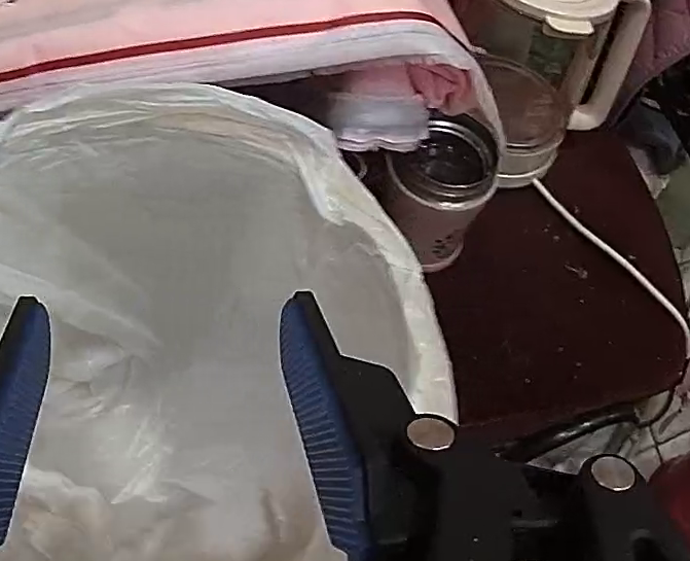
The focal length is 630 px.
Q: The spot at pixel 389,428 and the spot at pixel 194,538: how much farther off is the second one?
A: 264 millimetres
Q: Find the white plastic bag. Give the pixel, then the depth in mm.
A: 149,135, 263 millimetres
